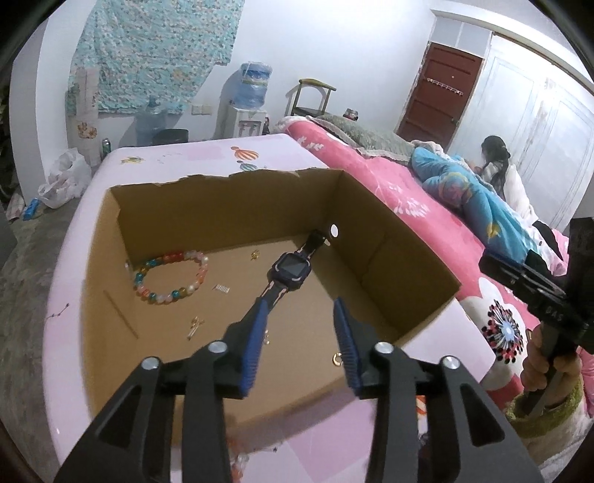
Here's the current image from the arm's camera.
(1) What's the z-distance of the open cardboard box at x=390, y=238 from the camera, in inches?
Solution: about 10.0 in
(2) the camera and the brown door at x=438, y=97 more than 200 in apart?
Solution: no
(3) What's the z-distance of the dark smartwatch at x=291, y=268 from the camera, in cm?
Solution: about 28.1 cm
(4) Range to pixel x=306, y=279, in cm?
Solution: about 29.0 cm
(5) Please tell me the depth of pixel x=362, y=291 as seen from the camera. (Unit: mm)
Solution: about 300 mm
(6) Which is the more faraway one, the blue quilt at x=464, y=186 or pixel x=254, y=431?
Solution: the blue quilt at x=464, y=186
